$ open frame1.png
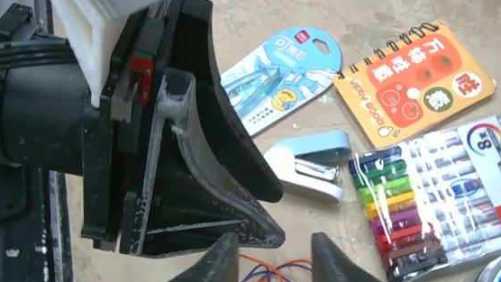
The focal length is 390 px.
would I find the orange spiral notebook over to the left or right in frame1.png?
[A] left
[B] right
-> [B]
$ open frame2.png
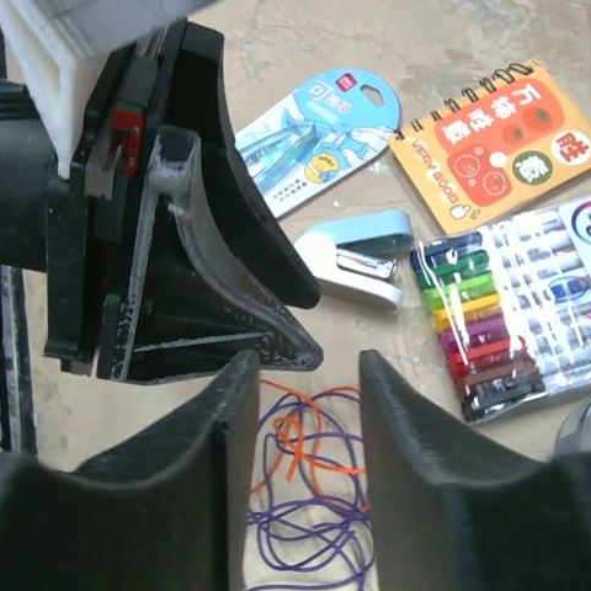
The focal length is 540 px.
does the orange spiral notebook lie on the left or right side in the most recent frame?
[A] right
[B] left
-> [A]
